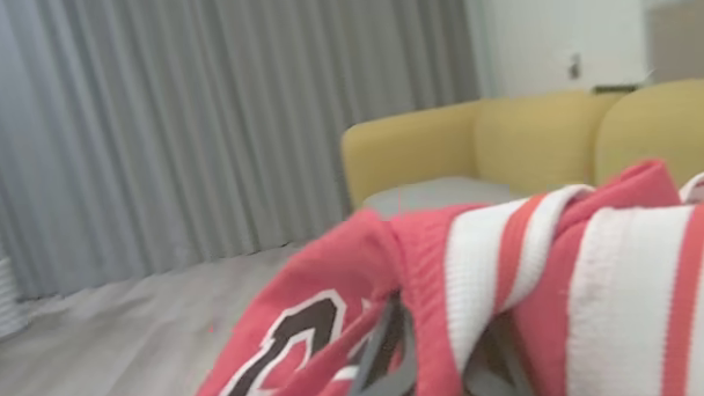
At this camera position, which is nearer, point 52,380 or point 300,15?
point 52,380

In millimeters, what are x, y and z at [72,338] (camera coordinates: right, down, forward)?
(-1220, 625, 2615)

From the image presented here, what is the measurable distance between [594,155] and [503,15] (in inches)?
62.32

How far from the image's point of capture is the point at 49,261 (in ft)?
11.61

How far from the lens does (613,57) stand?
1.86 metres

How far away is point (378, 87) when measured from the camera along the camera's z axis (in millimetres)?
3549

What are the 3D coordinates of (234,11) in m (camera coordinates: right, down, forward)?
(-0.650, -1.055, 3.454)

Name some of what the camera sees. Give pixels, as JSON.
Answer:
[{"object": "garment", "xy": [677, 322]}]

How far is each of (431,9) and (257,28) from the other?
3.372 ft

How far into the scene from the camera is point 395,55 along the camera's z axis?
11.580ft

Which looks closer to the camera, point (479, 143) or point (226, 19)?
point (479, 143)

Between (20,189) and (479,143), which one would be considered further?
(20,189)

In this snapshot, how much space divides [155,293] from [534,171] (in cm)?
213.4

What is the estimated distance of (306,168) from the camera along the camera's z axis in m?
3.58

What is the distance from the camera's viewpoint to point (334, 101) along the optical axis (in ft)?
11.62

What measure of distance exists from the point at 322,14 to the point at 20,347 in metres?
2.32

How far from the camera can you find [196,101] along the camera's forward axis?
349.9 cm

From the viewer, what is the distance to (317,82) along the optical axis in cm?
352.6
